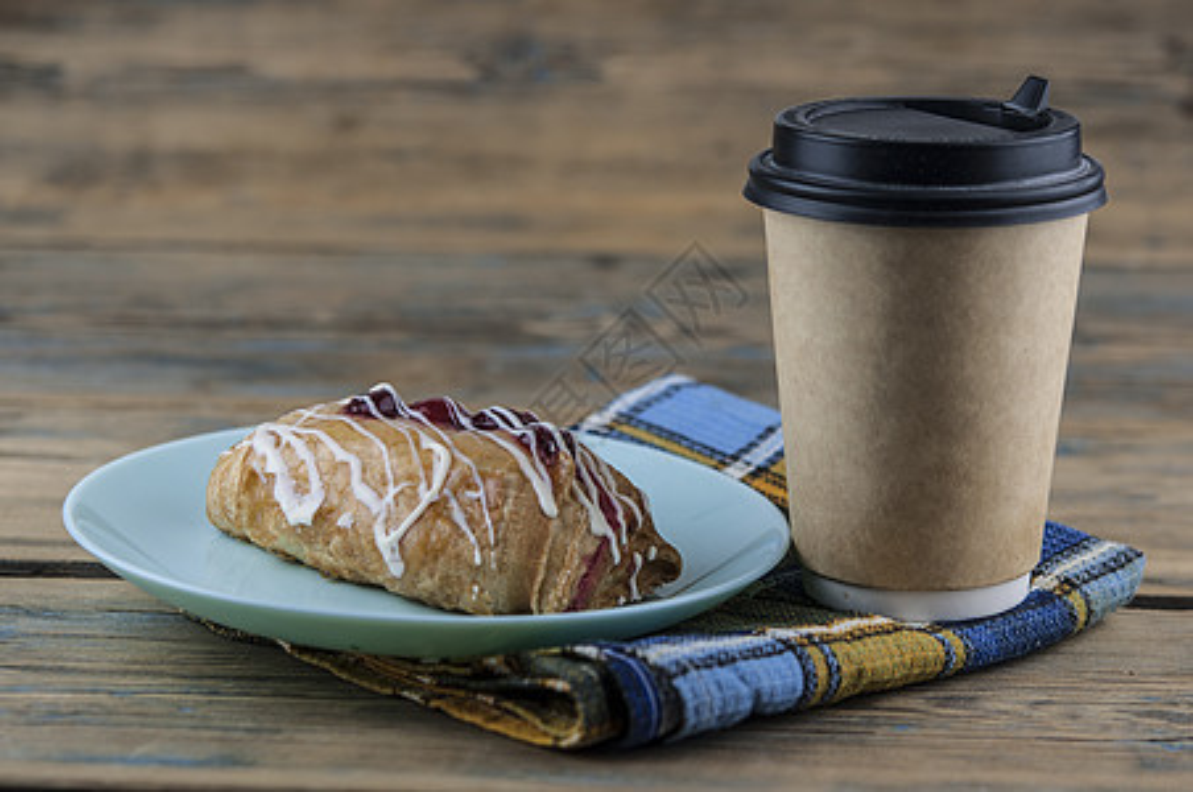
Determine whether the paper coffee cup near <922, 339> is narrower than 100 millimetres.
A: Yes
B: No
A
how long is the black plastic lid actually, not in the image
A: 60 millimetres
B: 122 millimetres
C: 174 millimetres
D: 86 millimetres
D
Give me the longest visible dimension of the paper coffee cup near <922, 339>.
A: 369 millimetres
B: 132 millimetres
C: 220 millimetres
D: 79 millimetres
B
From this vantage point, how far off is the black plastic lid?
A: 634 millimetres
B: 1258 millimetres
A
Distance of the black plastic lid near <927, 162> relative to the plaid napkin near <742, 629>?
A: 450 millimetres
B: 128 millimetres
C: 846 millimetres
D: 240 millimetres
B
